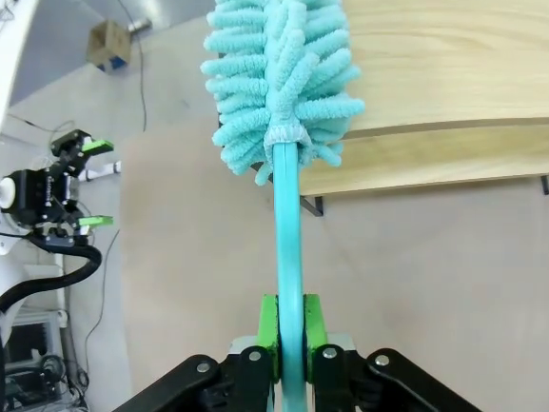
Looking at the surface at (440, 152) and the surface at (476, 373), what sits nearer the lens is the surface at (440, 152).
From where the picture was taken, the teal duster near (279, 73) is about 125 mm away.
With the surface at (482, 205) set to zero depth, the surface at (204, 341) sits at 93 mm.
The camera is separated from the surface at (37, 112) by 2064 mm.
